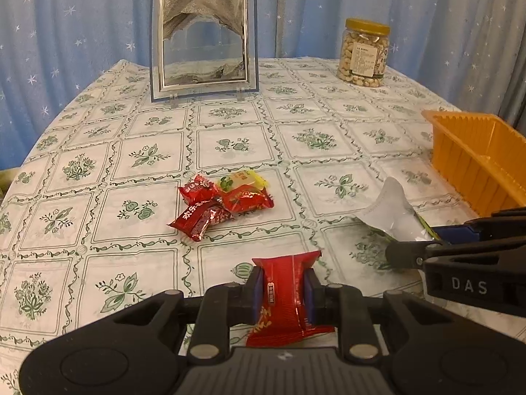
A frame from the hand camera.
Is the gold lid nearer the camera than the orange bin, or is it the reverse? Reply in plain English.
Weighing the gold lid against the orange bin for camera distance, the nearer is the orange bin.
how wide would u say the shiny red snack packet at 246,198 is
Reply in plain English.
The physical width of the shiny red snack packet at 246,198 comes out to 2.2 cm.
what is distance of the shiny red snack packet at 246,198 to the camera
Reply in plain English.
Measured from the camera, the shiny red snack packet at 246,198 is 22.2 cm away.
